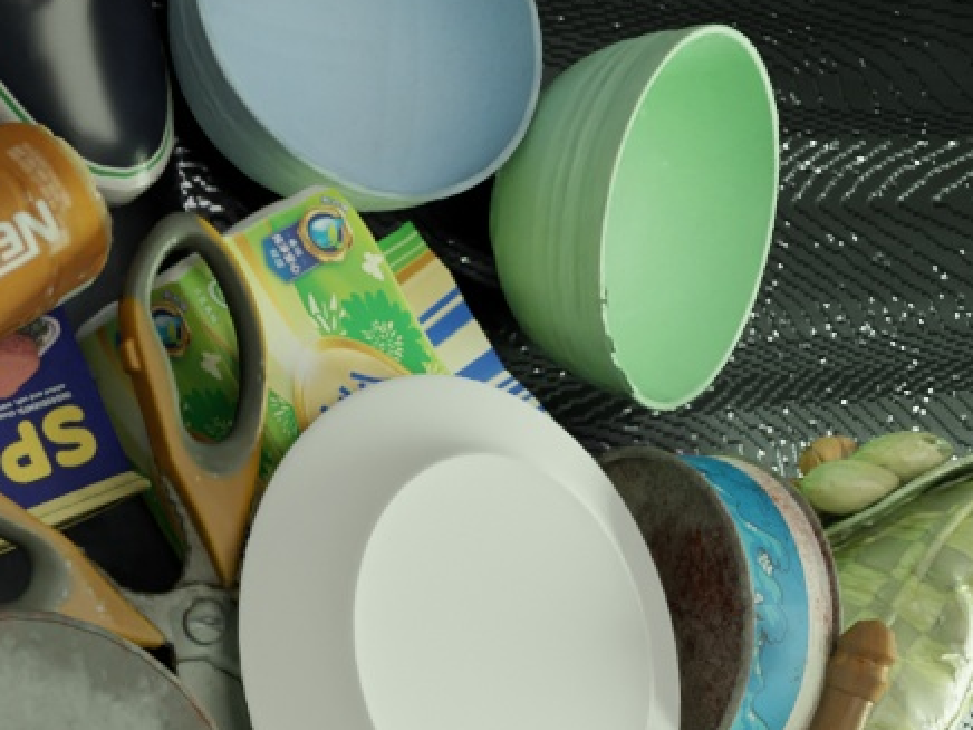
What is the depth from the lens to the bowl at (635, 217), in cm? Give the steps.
Edges: (656, 31), (656, 412)
True size parallel to the image plane ≈ 15.2 cm
Size in the image = 412 - 31 = 381 px
Focal length ≈ 2050 px
Distance = focal length × true size / size in the image = 2050 × 15.2 / 381 = 81.8 cm
